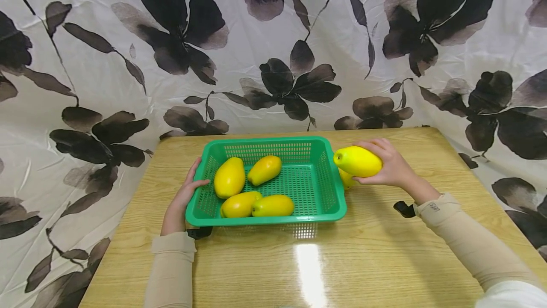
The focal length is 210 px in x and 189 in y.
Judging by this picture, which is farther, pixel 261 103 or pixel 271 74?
pixel 261 103

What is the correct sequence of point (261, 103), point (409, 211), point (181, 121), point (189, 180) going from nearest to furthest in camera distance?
point (409, 211)
point (189, 180)
point (261, 103)
point (181, 121)

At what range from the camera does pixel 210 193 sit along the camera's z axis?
0.529 meters

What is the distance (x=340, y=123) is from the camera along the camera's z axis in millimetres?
735

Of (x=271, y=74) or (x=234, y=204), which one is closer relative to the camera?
(x=234, y=204)

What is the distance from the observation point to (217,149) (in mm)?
596

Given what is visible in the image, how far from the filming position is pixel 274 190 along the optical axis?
58.5cm

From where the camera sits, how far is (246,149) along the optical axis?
62.8cm

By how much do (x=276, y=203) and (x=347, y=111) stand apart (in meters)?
0.418

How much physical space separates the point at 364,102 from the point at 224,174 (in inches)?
19.17

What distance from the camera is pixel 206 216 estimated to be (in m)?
0.493

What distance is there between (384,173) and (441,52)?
36.7 cm

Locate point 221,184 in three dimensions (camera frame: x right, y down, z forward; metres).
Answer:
(-0.149, 0.089, 0.522)

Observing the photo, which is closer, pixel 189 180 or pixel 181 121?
pixel 189 180

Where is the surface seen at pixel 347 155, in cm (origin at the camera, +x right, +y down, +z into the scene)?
(13.4, 0.6, 41.5)

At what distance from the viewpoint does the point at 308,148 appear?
63.4 cm

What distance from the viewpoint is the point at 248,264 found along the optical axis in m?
0.468

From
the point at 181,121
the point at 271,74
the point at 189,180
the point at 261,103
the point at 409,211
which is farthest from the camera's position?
the point at 181,121

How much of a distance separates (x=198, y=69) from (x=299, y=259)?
59.0 cm

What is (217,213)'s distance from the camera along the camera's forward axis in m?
0.530

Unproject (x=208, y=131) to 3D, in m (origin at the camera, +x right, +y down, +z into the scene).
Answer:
(-0.257, -0.087, 0.743)

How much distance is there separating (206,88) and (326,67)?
0.347m

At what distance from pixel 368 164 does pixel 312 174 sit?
22.1 centimetres
